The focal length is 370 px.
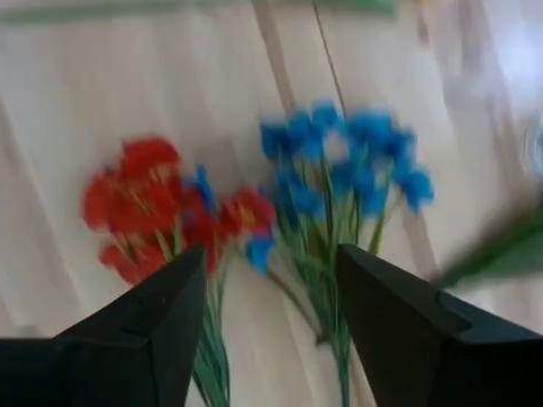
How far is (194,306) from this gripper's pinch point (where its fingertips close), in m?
0.034

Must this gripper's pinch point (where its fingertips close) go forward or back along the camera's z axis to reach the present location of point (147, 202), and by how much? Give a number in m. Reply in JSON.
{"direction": "forward", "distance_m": 0.122}

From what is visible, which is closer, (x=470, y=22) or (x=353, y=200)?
(x=353, y=200)

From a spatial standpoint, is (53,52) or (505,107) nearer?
(53,52)

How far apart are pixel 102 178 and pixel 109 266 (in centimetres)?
6.1

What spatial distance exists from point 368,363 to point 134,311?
2.32 inches

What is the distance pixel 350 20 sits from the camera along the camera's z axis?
27.8 centimetres

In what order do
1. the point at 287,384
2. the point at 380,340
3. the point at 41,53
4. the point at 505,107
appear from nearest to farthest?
the point at 380,340 → the point at 41,53 → the point at 287,384 → the point at 505,107

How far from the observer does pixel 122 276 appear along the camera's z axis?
0.249 metres

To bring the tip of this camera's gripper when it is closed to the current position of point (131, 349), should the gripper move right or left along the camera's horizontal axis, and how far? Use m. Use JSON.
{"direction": "left", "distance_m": 0.022}

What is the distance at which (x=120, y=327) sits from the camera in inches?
2.33

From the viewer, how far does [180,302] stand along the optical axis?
0.070 m

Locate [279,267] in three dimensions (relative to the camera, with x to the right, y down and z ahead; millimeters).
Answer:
(6, 48, 278)

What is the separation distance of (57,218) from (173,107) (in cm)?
11.0

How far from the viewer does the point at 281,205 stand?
10.31 inches

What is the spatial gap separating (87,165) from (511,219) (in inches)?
13.41

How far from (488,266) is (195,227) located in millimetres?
240

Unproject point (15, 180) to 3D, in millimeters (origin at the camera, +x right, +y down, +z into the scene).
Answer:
(-171, -15, 233)

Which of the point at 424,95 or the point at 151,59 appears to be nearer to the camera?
the point at 151,59

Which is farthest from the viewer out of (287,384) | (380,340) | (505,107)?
(505,107)

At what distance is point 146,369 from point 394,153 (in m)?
0.247

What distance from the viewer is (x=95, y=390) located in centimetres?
3.8

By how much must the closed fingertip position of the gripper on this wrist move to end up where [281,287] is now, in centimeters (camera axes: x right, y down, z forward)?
(0.3, 4.6, 17.1)

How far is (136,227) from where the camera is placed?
0.235 m

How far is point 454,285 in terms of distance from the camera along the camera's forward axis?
311 mm

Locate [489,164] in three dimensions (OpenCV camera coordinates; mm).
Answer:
(180, -32, 315)

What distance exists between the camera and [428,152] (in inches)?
11.86
